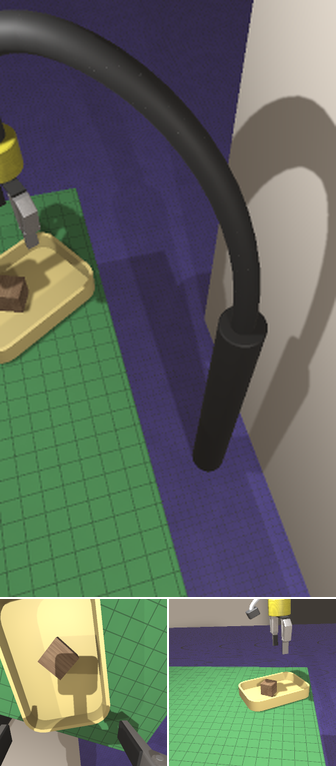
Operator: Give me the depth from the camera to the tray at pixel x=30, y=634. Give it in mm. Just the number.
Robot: 272
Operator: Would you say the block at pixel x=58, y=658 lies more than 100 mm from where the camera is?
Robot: Yes.
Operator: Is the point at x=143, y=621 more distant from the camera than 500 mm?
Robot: No.
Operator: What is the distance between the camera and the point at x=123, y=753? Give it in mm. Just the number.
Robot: 1278
